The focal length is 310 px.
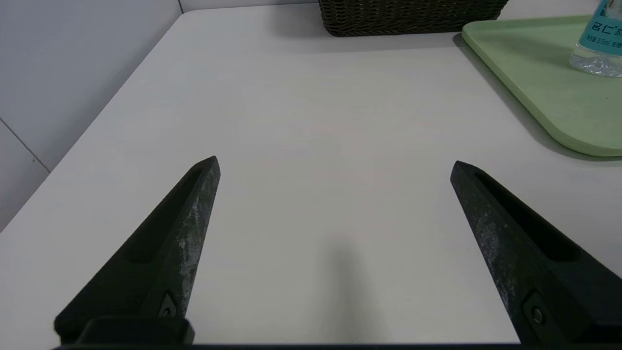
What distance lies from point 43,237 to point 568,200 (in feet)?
1.204

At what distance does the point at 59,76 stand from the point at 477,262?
393mm

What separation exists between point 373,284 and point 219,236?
10.4cm

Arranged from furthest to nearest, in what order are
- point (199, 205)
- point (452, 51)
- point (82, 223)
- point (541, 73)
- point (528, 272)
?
point (452, 51)
point (541, 73)
point (82, 223)
point (199, 205)
point (528, 272)

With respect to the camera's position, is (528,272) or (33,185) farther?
(33,185)

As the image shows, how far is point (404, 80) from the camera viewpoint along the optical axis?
1.122ft

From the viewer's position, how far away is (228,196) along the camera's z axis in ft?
0.773

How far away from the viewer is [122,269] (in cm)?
7.0

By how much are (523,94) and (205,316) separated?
0.323 m

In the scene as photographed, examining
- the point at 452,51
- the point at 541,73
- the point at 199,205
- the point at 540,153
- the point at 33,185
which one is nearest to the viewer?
the point at 199,205

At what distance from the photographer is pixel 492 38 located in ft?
1.317

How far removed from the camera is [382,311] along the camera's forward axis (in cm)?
16.9

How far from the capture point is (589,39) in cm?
32.1

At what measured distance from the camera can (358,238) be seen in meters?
0.203

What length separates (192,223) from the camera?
91 millimetres

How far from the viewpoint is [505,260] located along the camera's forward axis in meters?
0.088

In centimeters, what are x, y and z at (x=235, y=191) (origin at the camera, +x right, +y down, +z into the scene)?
(-5.7, 1.1, 23.9)

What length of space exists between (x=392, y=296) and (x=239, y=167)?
0.153 meters

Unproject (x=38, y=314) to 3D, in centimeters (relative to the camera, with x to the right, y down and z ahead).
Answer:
(-15.6, 7.9, 17.8)

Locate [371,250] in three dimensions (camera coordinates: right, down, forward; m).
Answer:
(0.038, 0.046, 0.196)

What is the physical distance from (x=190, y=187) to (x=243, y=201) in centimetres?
13.3

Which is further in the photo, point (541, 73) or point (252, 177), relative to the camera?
point (541, 73)

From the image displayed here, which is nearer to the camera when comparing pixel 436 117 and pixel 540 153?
pixel 540 153
